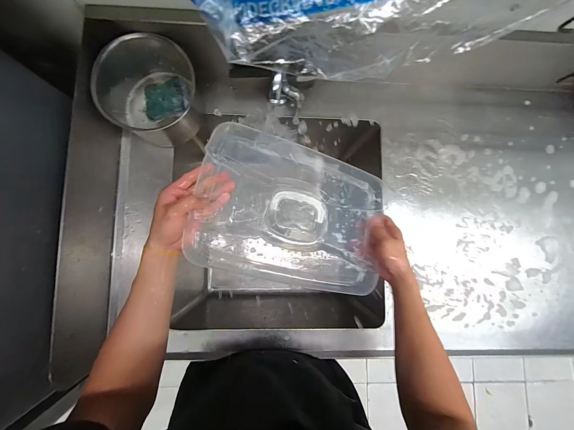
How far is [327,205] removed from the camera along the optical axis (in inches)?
21.67

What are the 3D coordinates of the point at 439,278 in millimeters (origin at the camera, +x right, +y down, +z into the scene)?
(371, 154, 626)

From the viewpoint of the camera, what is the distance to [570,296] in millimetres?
637

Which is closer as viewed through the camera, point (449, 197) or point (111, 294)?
point (111, 294)

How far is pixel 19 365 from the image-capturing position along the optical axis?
15.18 inches

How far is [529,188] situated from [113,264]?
1034 mm

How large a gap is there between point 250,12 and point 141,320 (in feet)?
1.38

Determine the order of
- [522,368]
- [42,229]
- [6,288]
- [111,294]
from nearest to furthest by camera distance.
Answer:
[6,288]
[42,229]
[111,294]
[522,368]

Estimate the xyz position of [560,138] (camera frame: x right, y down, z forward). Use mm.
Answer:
(708, -198, 666)

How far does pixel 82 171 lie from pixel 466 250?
2.806 ft

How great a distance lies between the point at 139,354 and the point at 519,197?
898 mm

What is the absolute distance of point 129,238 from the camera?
0.59 metres

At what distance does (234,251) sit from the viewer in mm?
468

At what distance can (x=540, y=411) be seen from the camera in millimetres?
1429

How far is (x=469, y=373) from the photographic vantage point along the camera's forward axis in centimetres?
143.0

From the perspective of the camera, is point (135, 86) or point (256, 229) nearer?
point (256, 229)

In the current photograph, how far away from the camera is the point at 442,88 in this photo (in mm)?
669

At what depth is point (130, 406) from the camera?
1.144 feet

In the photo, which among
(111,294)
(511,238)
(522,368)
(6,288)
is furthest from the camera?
(522,368)

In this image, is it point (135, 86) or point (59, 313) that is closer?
point (59, 313)

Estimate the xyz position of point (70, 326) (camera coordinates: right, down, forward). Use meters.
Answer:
(-0.384, 0.197, 0.456)

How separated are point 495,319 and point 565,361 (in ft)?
4.80

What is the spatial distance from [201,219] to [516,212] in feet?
2.50
